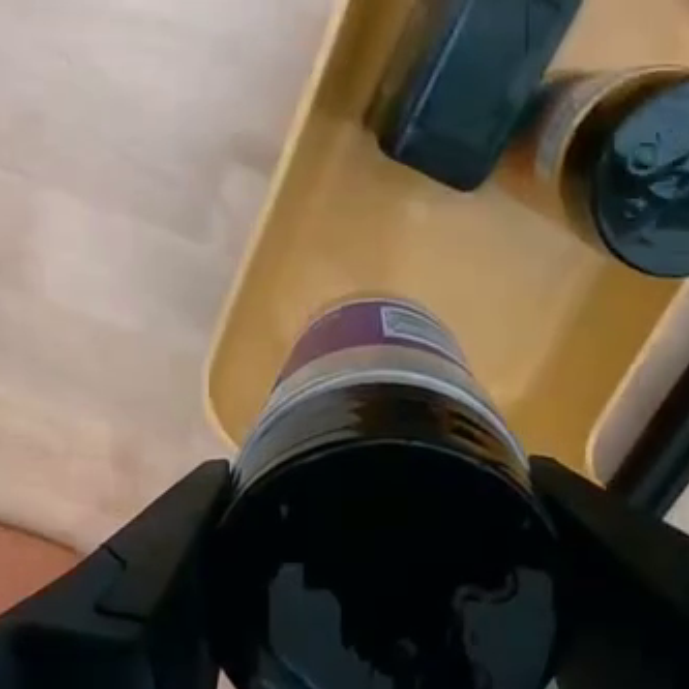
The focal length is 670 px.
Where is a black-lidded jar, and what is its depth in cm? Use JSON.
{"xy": [383, 592], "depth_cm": 7.9}
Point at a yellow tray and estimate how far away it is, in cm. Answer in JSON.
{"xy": [549, 311], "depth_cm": 27.1}
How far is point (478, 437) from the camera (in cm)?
8.5
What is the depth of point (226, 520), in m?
0.080
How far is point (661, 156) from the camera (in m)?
0.145
